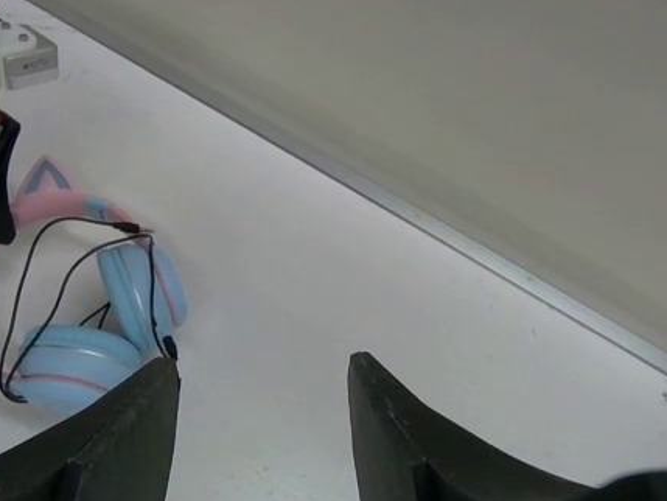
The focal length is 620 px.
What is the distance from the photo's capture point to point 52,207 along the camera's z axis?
48.5 cm

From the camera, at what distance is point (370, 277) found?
596 millimetres

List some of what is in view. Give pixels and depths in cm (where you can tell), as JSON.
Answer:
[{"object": "cable", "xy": [61, 293]}, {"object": "headphones", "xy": [81, 353], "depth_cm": 42.2}]

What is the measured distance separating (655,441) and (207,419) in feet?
1.302

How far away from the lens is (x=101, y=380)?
42.2 centimetres

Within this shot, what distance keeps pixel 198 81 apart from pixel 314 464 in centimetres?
44.1

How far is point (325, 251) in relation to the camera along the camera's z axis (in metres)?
0.603

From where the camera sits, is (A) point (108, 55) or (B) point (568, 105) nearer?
(B) point (568, 105)

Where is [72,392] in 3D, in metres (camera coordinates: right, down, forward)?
(-0.184, 0.100, 0.414)

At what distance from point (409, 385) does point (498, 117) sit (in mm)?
243

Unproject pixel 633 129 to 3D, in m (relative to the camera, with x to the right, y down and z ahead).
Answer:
(0.226, -0.091, 0.488)

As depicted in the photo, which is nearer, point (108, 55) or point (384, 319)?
point (384, 319)

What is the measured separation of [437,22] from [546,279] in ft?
0.899

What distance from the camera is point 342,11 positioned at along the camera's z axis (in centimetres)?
55.2

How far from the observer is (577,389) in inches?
22.53

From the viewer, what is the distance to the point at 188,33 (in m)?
0.675

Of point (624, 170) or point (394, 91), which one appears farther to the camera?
point (394, 91)

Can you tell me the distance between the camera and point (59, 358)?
417mm
